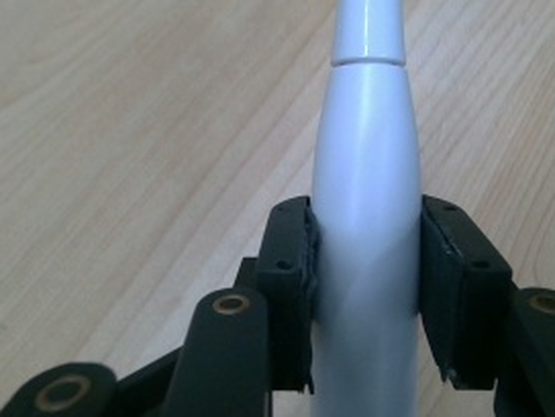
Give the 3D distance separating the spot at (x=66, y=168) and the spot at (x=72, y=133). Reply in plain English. Going straight from the spot at (x=66, y=168) to the spot at (x=72, y=133) covers 0.016 metres.
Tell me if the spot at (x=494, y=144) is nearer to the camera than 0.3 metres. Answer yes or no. Yes.
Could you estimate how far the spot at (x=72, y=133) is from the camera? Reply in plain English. Along the camera's viewing axis, the spot at (x=72, y=133) is 0.204 metres out.
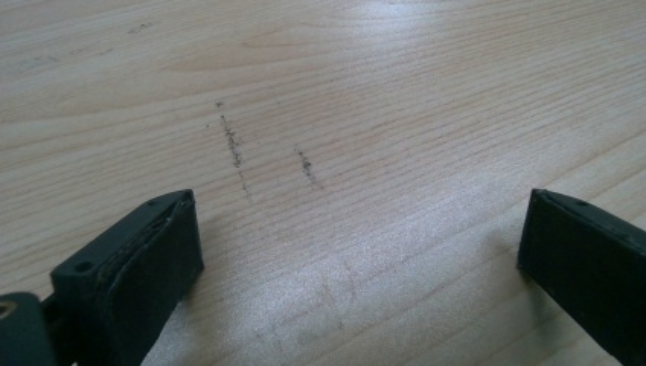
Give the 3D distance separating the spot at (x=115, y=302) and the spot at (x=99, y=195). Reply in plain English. Going straight from the spot at (x=115, y=302) to the spot at (x=99, y=195) covers 0.066 metres.
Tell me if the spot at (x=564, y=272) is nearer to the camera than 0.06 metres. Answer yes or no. No.
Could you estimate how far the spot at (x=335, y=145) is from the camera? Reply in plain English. Along the camera's viewing axis, the spot at (x=335, y=145) is 0.115 metres out.
